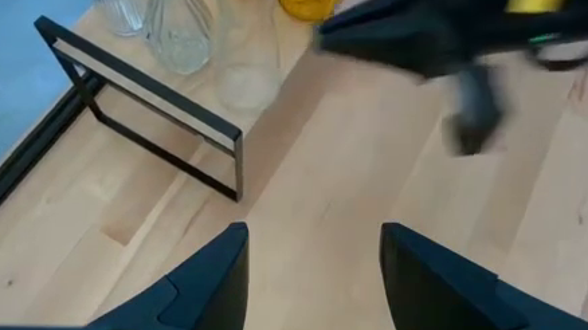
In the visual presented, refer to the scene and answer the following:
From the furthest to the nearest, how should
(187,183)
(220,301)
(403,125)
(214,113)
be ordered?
(403,125) > (187,183) > (214,113) > (220,301)

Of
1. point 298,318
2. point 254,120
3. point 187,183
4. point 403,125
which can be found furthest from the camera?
point 403,125

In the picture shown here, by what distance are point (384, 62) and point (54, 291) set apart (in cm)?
39.6

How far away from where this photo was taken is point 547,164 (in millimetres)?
560

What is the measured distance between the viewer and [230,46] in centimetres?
34.1

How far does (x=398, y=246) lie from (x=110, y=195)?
0.451m

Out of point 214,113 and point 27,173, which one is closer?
point 214,113

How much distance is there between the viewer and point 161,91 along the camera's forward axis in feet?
1.114

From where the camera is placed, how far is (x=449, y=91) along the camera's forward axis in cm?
58.3

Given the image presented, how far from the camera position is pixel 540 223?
53.0 centimetres

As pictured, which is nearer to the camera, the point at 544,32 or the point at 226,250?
the point at 226,250

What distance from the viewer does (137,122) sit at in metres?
0.516

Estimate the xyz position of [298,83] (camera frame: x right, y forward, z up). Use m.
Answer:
(0.005, 0.562, 0.105)

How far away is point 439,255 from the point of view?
0.285 feet

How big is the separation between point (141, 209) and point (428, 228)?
12.97 inches

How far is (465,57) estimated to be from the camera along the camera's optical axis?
26.5 cm

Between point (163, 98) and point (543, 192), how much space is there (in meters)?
0.466

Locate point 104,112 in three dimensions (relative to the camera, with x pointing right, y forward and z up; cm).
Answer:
(-23.1, 51.5, 6.4)

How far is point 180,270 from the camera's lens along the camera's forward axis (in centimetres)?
7.6

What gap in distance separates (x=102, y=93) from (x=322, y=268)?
33.8cm

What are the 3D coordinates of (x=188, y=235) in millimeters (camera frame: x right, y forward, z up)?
(-117, 476, -78)

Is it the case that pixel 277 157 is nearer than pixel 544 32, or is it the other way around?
pixel 544 32

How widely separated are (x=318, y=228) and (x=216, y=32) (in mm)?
251
